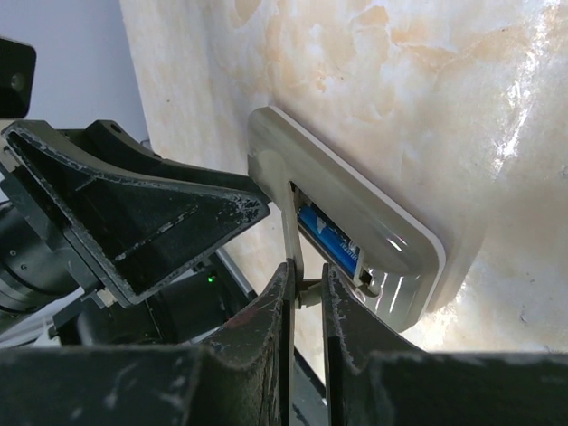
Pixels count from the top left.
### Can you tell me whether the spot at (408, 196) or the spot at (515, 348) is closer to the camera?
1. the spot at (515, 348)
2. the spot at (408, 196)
1

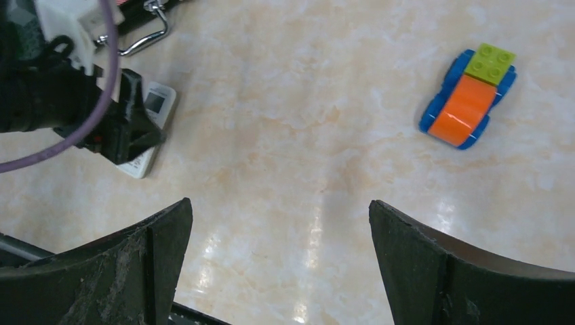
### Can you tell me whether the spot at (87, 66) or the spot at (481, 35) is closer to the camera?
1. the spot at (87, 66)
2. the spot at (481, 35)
1

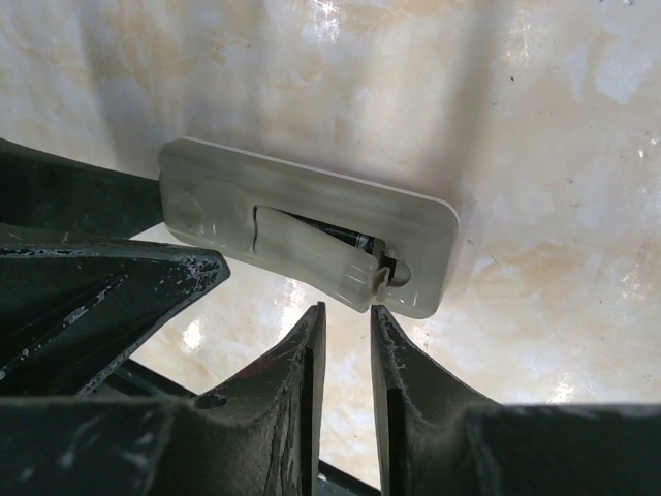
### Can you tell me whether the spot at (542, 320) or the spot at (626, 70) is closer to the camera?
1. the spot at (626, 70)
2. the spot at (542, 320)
1

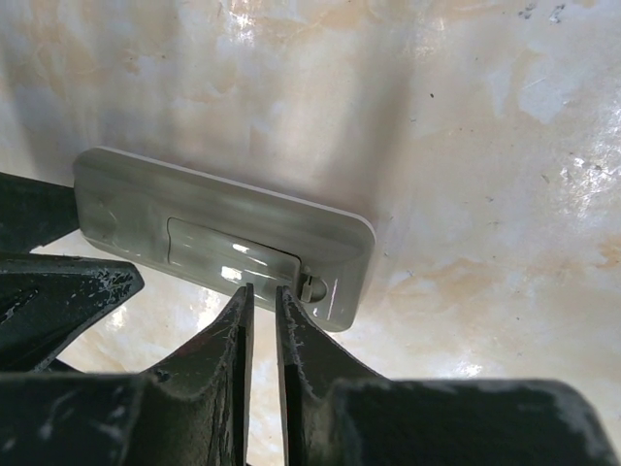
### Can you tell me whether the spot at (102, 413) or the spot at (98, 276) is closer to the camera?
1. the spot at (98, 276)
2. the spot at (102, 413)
2

